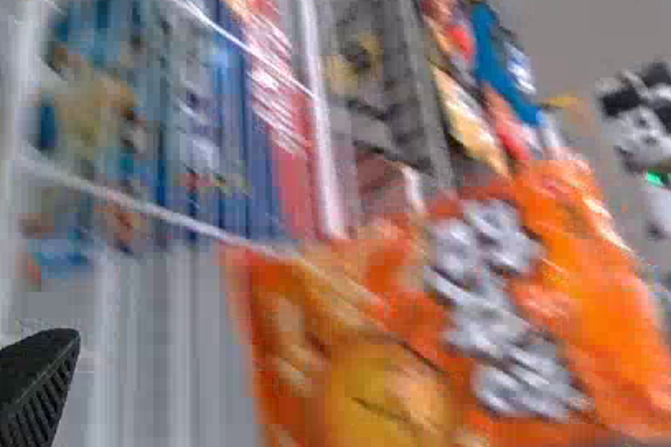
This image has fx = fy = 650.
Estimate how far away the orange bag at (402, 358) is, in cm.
34.3
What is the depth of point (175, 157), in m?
0.473
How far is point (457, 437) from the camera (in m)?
0.317
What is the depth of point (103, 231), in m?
0.473
